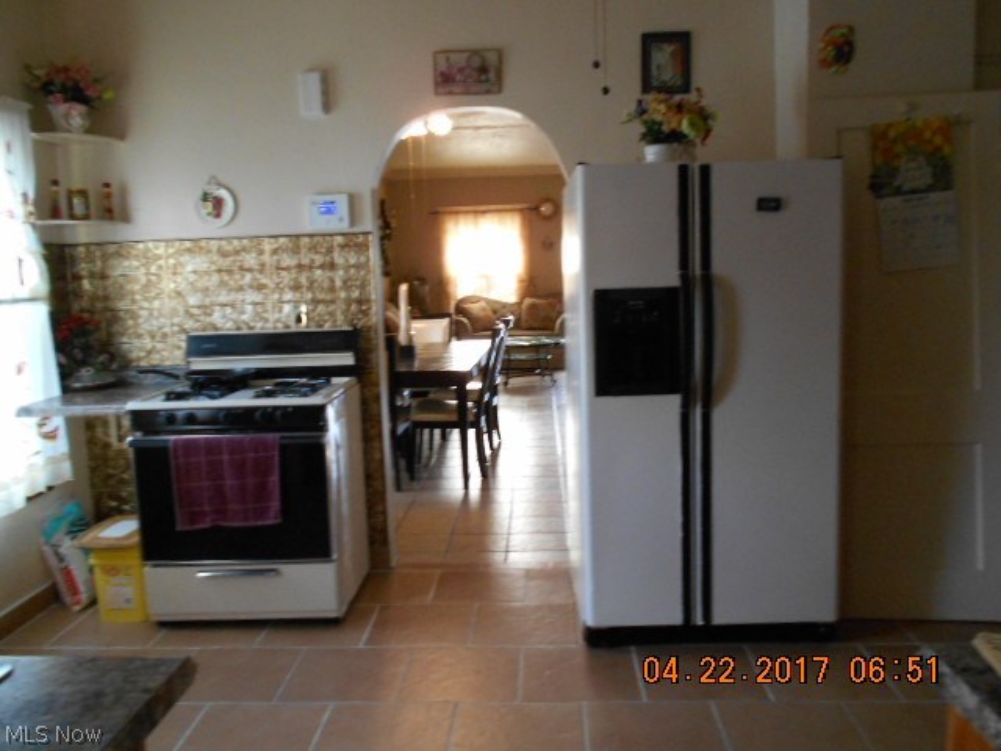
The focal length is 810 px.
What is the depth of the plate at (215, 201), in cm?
369.8
